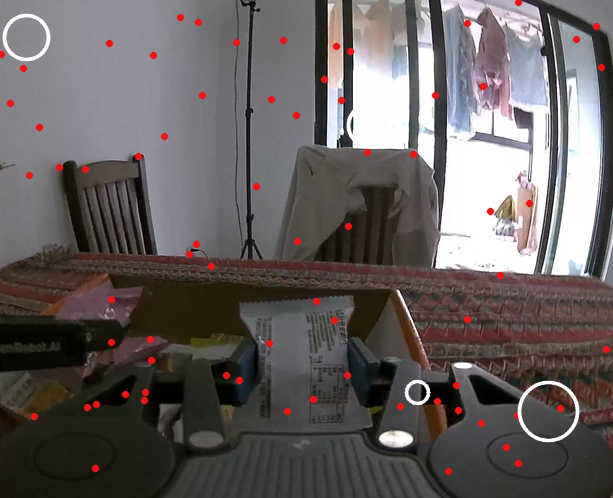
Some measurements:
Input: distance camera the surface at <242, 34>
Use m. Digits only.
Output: 1.52
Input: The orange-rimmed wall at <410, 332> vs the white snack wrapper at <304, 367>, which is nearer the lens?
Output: white snack wrapper
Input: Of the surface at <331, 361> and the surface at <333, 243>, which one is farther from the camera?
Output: surface at <333, 243>
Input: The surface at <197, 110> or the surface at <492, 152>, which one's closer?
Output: surface at <197, 110>
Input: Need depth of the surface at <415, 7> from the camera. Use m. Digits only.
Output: 1.58
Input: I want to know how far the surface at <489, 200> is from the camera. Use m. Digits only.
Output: 3.27
